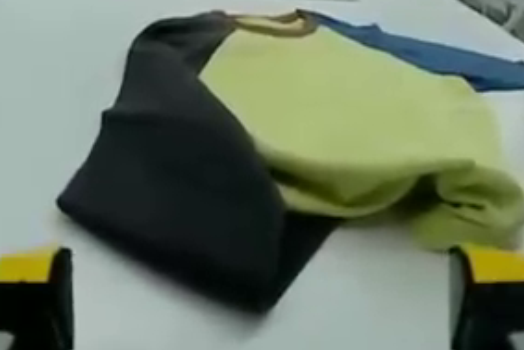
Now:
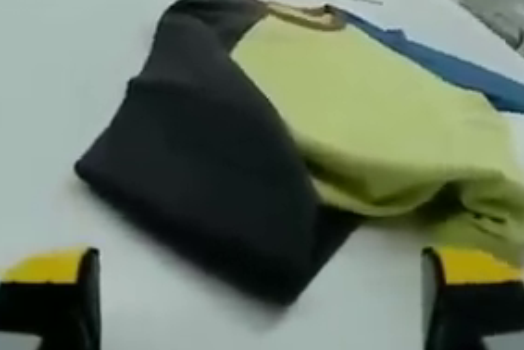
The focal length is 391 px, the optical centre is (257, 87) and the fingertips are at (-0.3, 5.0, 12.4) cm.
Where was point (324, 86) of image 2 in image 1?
[295, 93]
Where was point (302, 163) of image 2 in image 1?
[269, 175]
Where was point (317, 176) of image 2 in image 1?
[286, 185]
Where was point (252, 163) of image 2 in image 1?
[218, 181]
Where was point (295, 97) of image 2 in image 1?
[263, 110]
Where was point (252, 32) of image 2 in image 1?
[221, 49]
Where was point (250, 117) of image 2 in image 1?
[218, 136]
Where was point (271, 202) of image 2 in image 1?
[236, 218]
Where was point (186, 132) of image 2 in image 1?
[155, 158]
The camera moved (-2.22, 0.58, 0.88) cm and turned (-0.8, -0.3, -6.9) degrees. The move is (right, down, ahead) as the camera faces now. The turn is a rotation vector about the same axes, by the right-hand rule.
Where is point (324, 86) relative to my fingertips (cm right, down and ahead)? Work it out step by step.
Match in image 1: (295, 93)
Lens distortion: small
With the camera's turn undone = (295, 93) rotated by (0.8, 0.3, 6.9) degrees = (296, 92)
Shift in x = 296 - 324 = -28 px
Pixels from centre = 296 - 257 = 39 px
Depth = (focal length · move right - pixels from centre · move ahead) / shift = (391 · (-2.22) - 39 · 0.88) / (-28) = (-868.02 - 34.32) / (-28) = -902.34 / (-28) = 32.2 cm
Right of the camera ≈ 5.7 cm
Down from the camera ≈ -0.1 cm
Offset = (right, down, depth) - fingertips = (5.7, -0.1, 32.2) - (-0.3, 5.0, 12.4) = (6.0, -5.1, 19.8) cm
Between the fingers? no
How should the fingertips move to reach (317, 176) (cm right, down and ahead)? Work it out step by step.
Match in image 1: (286, 185)
Lens distortion: small
With the camera's turn undone = (286, 185) rotated by (0.8, 0.3, 6.9) degrees = (276, 182)
Shift in x = 276 - 317 = -41 px
Pixels from centre = 276 - 257 = 19 px
Depth = (focal length · move right - pixels from centre · move ahead) / shift = (391 · (-2.22) - 19 · 0.88) / (-41) = (-868.02 - 16.72) / (-41) = -884.74 / (-41) = 21.6 cm
Right of the camera ≈ 3.4 cm
Down from the camera ≈ 5.1 cm
Offset = (right, down, depth) - fingertips = (3.4, 5.1, 21.6) - (-0.3, 5.0, 12.4) = (3.7, 0.1, 9.2) cm
Between the fingers? no
